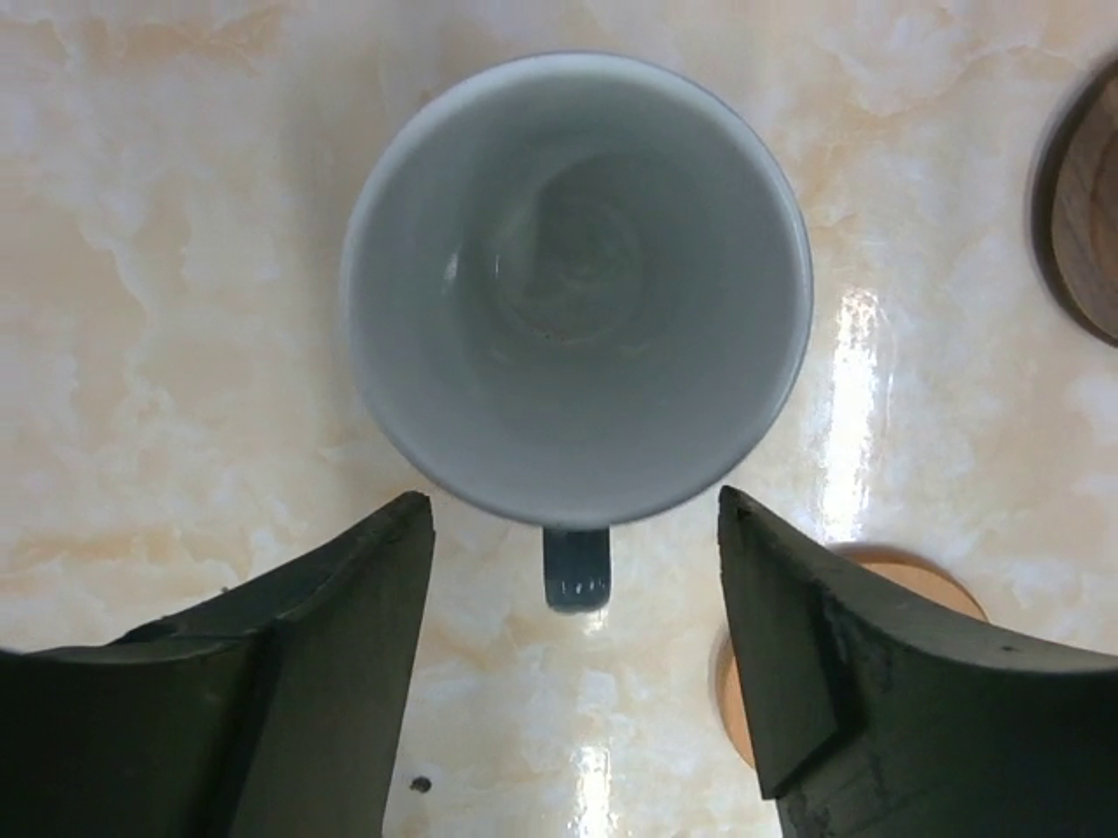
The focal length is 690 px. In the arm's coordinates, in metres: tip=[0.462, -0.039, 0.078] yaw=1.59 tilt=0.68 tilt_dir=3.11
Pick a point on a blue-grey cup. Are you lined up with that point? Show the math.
Blue-grey cup: pixel (577, 261)
Going straight down, the gripper lands at: (572, 507)
Gap right in the image: about 0.003 m
Gap up in the image: about 0.054 m
Image right, in the arm's axes = (cos(yaw), sin(yaw)) = (cos(1.59), sin(1.59)) = (-0.019, 1.000)
Image up, in the arm's axes = (-sin(yaw), cos(yaw)) = (-1.000, -0.019)
Move = gap right * image right + gap up * image up = 0.003 * (-0.019, 1.000) + 0.054 * (-1.000, -0.019) = (-0.054, 0.002) m
New position = tip + move = (0.462, -0.039) + (-0.054, 0.002) = (0.408, -0.037) m
Distance to move = sqrt((-0.054)^2 + 0.002^2) = 0.054 m
Lined up (within 0.02 m)? 0.054 >= 0.02, so no
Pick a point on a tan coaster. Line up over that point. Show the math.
Tan coaster: pixel (917, 571)
Going straight down, the gripper lands at: (572, 507)
Gap right in the image: about 0.107 m
Gap up in the image: about -0.039 m
Image right, in the arm's axes = (cos(yaw), sin(yaw)) = (cos(1.59), sin(1.59)) = (-0.019, 1.000)
Image up, in the arm's axes = (-sin(yaw), cos(yaw)) = (-1.000, -0.019)
Move = gap right * image right + gap up * image up = 0.107 * (-0.019, 1.000) + (-0.039) * (-1.000, -0.019) = (0.037, 0.108) m
New position = tip + move = (0.462, -0.039) + (0.037, 0.108) = (0.499, 0.069) m
Distance to move = sqrt(0.037^2 + 0.108^2) = 0.114 m
Lined up already (within 0.02 m)? 0.114 >= 0.02, so no
